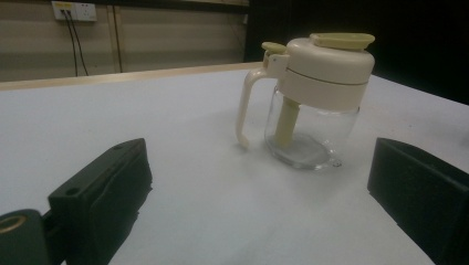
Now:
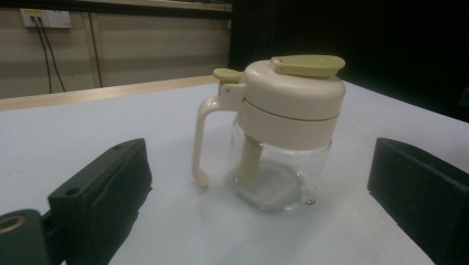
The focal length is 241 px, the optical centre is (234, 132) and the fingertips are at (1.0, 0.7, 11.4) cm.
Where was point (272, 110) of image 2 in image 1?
[312, 75]
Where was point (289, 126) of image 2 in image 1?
[326, 88]
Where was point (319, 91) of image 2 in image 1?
[352, 59]
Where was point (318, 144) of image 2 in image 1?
[348, 106]
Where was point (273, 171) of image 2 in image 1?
[302, 142]
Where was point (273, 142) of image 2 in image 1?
[310, 103]
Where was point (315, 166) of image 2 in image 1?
[344, 128]
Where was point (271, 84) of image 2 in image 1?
[312, 53]
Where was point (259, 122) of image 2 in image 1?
[299, 85]
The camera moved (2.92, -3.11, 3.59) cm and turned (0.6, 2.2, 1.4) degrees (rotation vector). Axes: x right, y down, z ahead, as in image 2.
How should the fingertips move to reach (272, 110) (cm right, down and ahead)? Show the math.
Same point in image 1: (312, 75)
Lens distortion: small
Without the rotation = (312, 75) rotated by (-0.6, -2.2, -1.4) degrees = (300, 77)
Disparity in y = 77 − 110 = -33 px
Pixels from centre = 77 − 132 = -55 px
Depth = (focal length × move down − pixels from centre × move ahead) ÷ disparity = (241 × (-3.11) − (-55) × 3.59) ÷ (-33) = (-749.51 − (-197.45)) ÷ (-33) = -552.06 ÷ (-33) = 16.7 cm
Right of the camera = (x − centre x) × depth ÷ focal length = (272 − 234) × 16.7 ÷ 241 = 2.6 cm
Down from the camera = (y − centre y) × depth ÷ focal length = (110 − 132) × 16.7 ÷ 241 = -1.5 cm
From the fingertips = (right, down, depth) − fingertips = (2.6, -1.5, 16.7) − (1.0, 0.7, 11.4) = (1.6, -2.2, 5.3) cm
Between the fingers? no
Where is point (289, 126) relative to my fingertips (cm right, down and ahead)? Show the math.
Same point in image 1: (326, 88)
Lens distortion: small
Without the rotation = (326, 88) rotated by (-0.6, -2.2, -1.4) degrees = (314, 89)
Disparity in y = 89 − 126 = -37 px
Pixels from centre = 89 − 132 = -43 px
Depth = (focal length × move down − pixels from centre × move ahead) ÷ disparity = (241 × (-3.11) − (-43) × 3.59) ÷ (-37) = (-749.51 − (-154.37)) ÷ (-37) = -595.14 ÷ (-37) = 16.1 cm
Right of the camera = (x − centre x) × depth ÷ focal length = (289 − 234) × 16.1 ÷ 241 = 3.7 cm
Down from the camera = (y − centre y) × depth ÷ focal length = (126 − 132) × 16.1 ÷ 241 = -0.4 cm
From the fingertips = (right, down, depth) − fingertips = (3.7, -0.4, 16.1) − (1.0, 0.7, 11.4) = (2.7, -1.1, 4.7) cm
Between the fingers? no
